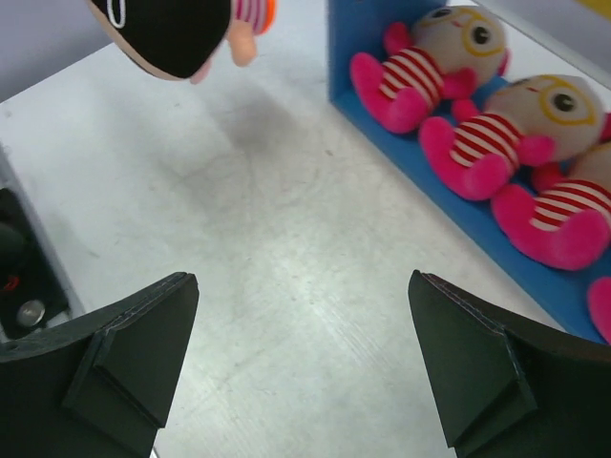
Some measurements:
### Looking at the image, how far left or right of the fingertips is the toy at (452,52)?
Right: 173 mm

### How far should the hand move laterally to line up with the doll at (541,119)?
Right: 242 mm

### Approach-axis distance from fingertips to the doll at (541,119), please.
241 mm

### how much further does the gripper need to advance to be level with the toy at (452,52)
345 mm

